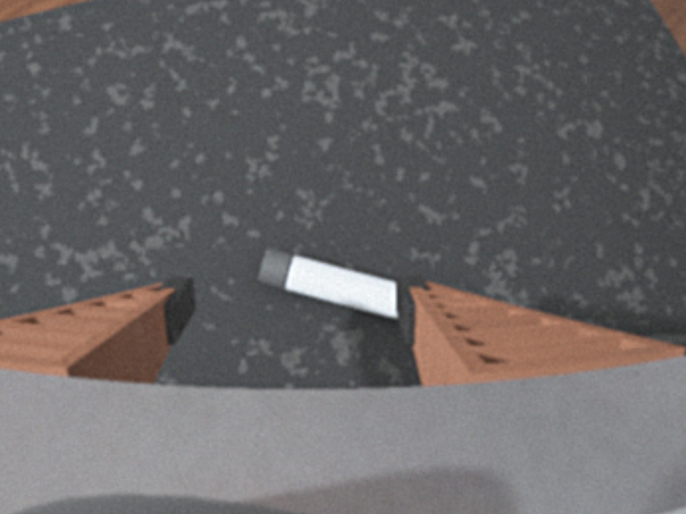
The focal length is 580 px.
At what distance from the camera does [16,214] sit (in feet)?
0.701

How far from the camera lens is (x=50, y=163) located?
8.74 inches

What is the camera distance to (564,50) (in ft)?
0.910

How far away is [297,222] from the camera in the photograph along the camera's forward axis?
231mm

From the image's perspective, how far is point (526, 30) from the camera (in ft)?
0.910

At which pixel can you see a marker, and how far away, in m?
[329, 283], 0.213 m

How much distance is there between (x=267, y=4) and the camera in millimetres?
259

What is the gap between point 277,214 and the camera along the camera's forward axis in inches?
9.08
